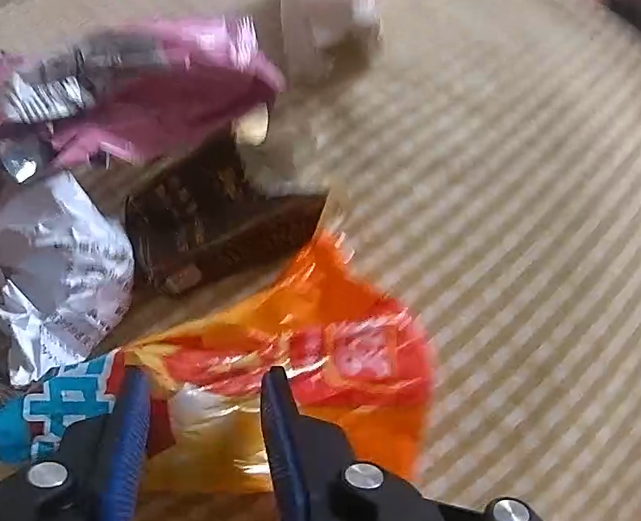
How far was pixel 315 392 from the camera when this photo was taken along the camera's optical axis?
0.449 feet

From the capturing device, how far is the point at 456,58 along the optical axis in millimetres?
243

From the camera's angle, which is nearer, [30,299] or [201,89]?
[30,299]

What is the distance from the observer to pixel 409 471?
14.6cm

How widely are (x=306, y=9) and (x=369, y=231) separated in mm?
117

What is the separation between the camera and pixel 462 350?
0.178 metres

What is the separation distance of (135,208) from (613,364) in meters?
0.205

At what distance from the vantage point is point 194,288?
0.197m

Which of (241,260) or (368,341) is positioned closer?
(368,341)

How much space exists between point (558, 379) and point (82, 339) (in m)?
0.177

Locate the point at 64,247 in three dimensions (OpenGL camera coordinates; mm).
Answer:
(-89, 5, -158)

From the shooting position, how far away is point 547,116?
22.1 centimetres

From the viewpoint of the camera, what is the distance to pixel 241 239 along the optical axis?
184mm

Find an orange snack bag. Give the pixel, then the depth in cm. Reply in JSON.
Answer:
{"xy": [307, 372], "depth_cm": 13.9}

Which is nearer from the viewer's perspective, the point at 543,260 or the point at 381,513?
the point at 381,513

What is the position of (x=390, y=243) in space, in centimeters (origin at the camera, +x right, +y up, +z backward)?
(2.9, 0.7, -19.9)

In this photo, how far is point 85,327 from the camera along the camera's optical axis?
16.4 cm

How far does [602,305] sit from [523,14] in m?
0.180
